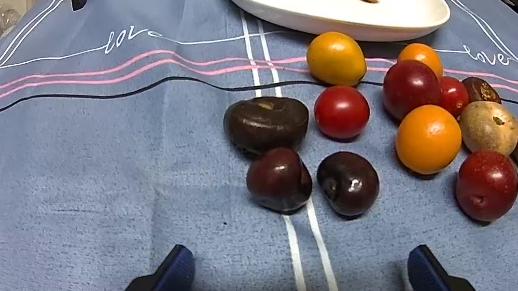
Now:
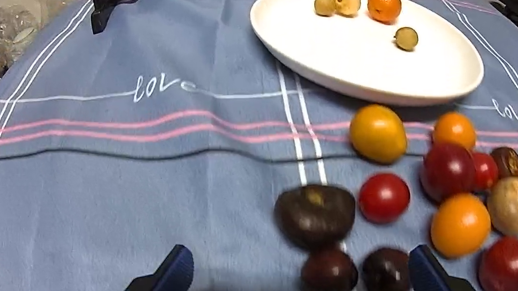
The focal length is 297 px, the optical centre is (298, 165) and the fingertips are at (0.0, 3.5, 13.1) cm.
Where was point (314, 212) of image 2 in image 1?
[260, 113]
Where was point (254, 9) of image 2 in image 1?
out of view
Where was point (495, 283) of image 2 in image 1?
[475, 199]
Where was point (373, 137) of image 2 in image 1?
[330, 58]
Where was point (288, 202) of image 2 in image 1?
[236, 107]
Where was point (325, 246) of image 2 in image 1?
[272, 147]
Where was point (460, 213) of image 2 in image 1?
[425, 121]
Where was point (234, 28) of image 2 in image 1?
out of view
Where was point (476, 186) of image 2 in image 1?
[444, 104]
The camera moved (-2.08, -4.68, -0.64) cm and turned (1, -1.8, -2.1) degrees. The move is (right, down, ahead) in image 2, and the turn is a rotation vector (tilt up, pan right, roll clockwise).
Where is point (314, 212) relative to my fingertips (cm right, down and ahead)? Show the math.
In image 1: (260, 113)
Lens distortion: small
Without the rotation = (260, 113) rotated by (-1, 1.8, 2.1) degrees = (271, 117)
Disparity in y = 117 - 212 = -95 px
Pixels from centre = 117 - 165 = -48 px
Depth = (focal length * move down - pixels from centre * move ahead) / disparity = (297 * (-4.68) - (-48) * (-0.64)) / (-95) = (-1389.96 - 30.72) / (-95) = -1420.68 / (-95) = 15.0 cm
Right of the camera = (x - centre x) * depth / focal length = (314 - 298) * 15.0 / 297 = 0.8 cm
Down from the camera = (y - centre y) * depth / focal length = (212 - 165) * 15.0 / 297 = 2.4 cm
From the fingertips = (right, down, depth) - fingertips = (0.8, 2.4, 15.0) - (0.0, 3.5, 13.1) = (0.8, -1.1, 1.9) cm
Between the fingers? no
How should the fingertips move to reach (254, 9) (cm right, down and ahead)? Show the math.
In image 1: out of view, so can't triangulate
Estimated depth: about 27.1 cm
Right of the camera: about -4.5 cm
Down from the camera: about -15.9 cm
From the fingertips = (right, down, depth) - fingertips = (-4.5, -15.9, 27.1) - (0.0, 3.5, 13.1) = (-4.5, -19.4, 14.0) cm
Between the fingers? no
